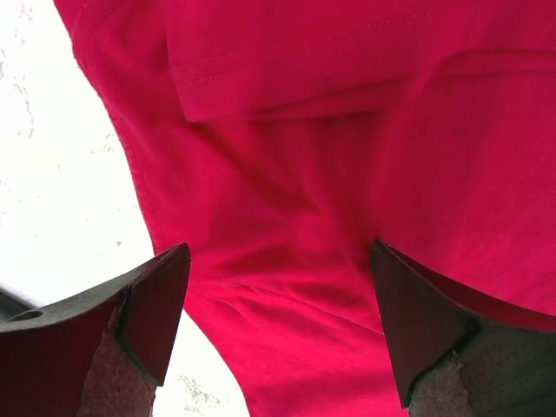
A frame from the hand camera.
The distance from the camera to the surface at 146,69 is 143 mm.
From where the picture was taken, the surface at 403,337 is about 110 mm away.
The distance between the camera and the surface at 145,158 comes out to 159 mm.
